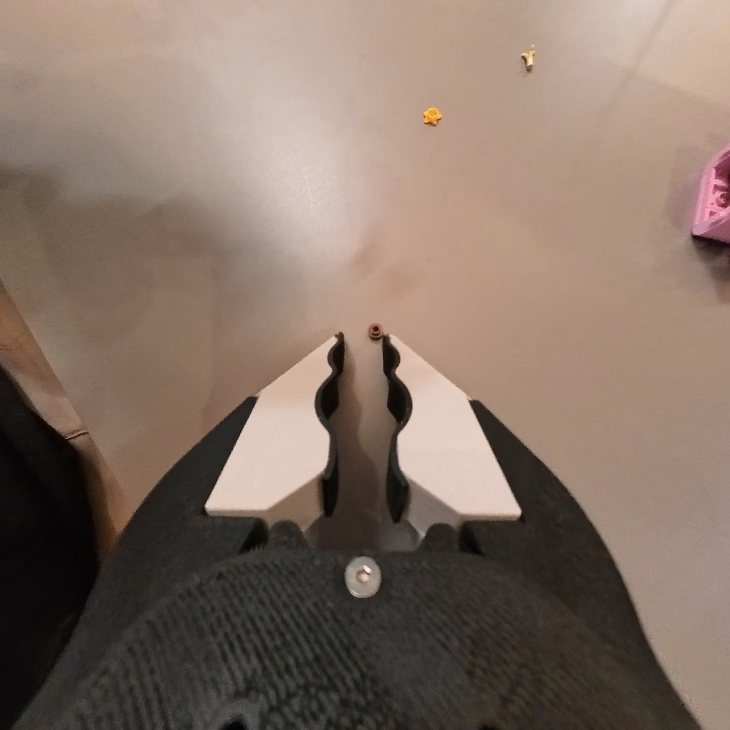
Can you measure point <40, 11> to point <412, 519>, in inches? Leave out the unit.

15.1

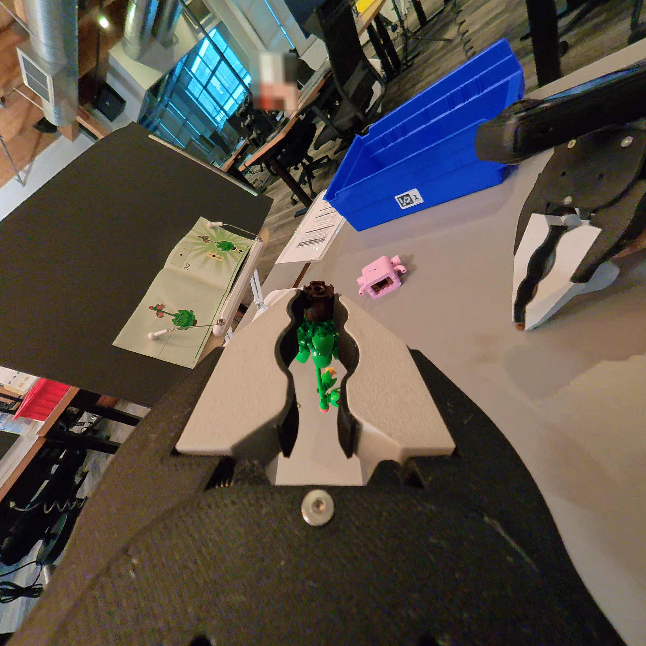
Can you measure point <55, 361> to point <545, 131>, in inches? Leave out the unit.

19.6

